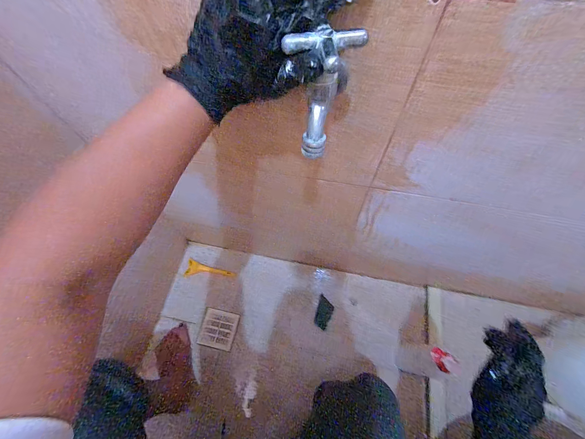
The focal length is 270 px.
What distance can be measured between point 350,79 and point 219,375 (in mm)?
758

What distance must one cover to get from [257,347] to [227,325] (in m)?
0.104

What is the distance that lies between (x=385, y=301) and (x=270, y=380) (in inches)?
15.12

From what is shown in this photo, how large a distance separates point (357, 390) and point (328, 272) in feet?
1.026

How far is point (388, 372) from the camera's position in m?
0.703

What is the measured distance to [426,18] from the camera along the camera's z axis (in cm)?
20.4

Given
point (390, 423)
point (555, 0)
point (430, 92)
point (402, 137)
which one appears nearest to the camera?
point (555, 0)

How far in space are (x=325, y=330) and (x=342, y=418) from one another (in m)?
0.210

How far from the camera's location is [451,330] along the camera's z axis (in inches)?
28.09

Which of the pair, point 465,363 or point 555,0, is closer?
point 555,0

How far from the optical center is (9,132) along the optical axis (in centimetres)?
35.7

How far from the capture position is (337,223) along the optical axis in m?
0.805

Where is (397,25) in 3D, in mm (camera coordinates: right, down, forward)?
(84, -155, 212)

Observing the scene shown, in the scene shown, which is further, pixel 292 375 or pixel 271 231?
pixel 271 231

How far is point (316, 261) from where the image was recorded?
2.678ft

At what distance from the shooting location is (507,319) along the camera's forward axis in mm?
636

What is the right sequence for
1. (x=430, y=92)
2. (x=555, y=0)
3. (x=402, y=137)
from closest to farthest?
(x=555, y=0), (x=430, y=92), (x=402, y=137)

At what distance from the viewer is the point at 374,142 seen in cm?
32.9

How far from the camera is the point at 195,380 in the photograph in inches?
27.44

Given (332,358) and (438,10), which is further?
(332,358)

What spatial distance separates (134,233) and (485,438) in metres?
0.848

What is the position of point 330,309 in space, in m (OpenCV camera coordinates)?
(0.109, 0.261, 0.772)

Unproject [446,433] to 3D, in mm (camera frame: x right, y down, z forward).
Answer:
(357, 496, 616)
